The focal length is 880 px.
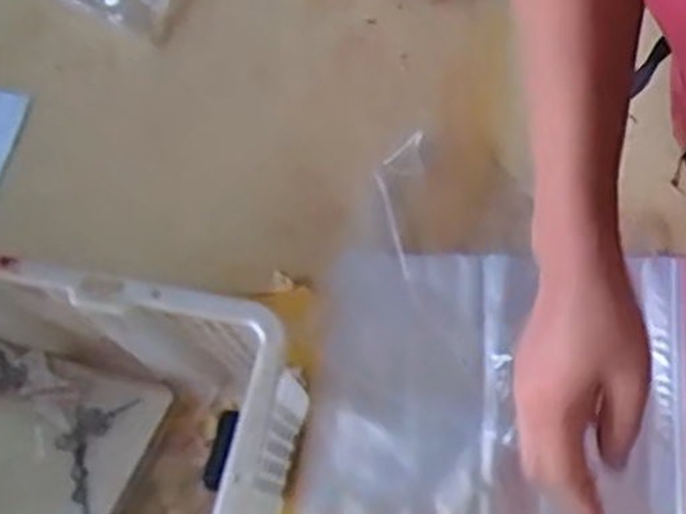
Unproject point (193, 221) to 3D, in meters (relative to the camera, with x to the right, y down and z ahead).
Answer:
(-0.122, -0.031, 0.758)

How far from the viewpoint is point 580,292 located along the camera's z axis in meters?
0.450

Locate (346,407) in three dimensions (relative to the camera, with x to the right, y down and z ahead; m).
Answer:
(0.005, 0.108, 0.655)

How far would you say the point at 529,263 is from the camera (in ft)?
2.192

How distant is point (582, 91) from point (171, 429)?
0.404 metres

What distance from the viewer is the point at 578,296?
1.477ft

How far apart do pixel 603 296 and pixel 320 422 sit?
276 mm

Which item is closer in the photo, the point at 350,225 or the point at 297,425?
the point at 297,425

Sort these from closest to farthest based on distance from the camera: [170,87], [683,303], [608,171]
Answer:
[608,171] < [683,303] < [170,87]

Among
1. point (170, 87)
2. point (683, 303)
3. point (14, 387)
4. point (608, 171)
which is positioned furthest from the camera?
point (170, 87)

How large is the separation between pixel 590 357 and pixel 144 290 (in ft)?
0.853

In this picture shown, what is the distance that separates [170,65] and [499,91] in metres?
0.291

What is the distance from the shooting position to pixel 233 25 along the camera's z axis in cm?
79.8

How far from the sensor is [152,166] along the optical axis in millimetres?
768

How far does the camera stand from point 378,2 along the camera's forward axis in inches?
30.51

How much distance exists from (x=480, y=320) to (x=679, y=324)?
5.81 inches

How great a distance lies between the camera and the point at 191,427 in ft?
2.236

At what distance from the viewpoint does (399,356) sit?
25.94 inches

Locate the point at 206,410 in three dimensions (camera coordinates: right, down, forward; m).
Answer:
(-0.098, 0.112, 0.687)

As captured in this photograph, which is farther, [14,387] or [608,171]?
[14,387]

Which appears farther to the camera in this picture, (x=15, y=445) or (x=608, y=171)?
(x=15, y=445)

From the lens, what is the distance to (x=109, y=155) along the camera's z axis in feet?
2.500

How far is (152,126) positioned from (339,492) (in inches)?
13.63
